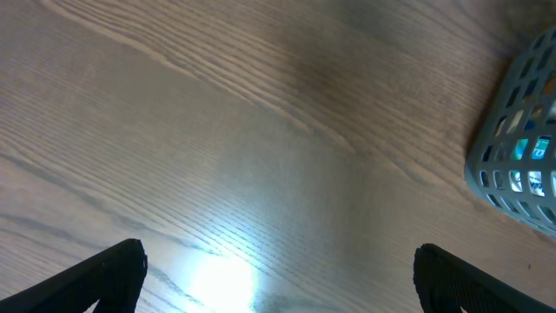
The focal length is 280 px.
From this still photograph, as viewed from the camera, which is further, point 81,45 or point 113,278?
point 81,45

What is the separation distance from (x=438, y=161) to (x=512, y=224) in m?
0.123

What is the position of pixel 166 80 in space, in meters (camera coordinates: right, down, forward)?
(-0.143, -0.096, 0.353)

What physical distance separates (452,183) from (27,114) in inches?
21.26

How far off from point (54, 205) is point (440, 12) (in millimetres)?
545

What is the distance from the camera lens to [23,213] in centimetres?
34.5

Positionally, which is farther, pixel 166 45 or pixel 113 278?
pixel 166 45

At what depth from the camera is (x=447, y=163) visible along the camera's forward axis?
1.156 ft

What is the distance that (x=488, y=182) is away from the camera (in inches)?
11.66

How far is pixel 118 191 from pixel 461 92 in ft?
1.474

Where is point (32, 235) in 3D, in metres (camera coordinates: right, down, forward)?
(-0.305, 0.096, 0.344)

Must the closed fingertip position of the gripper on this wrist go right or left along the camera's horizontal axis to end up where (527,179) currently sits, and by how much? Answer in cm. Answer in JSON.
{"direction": "right", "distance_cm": 21.3}

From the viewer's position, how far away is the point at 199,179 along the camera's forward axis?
0.349m

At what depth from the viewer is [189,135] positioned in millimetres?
351

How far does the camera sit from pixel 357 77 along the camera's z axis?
0.356 m

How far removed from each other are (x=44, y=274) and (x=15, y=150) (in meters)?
0.157

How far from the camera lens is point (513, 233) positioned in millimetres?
349

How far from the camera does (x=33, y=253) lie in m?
0.344

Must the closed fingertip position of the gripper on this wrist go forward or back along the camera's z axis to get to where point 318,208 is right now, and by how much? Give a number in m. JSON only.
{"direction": "forward", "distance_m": 0.253}

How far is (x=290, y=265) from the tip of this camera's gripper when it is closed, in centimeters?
27.0

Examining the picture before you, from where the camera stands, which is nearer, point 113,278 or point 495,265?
point 113,278

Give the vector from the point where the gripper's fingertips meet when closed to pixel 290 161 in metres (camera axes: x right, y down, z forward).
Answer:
(0.014, -0.028, 0.255)

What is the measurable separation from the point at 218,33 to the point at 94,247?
0.308m

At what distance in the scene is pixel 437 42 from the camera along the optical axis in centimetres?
35.8

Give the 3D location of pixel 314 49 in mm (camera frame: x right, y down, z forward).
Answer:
(43, -137, 357)
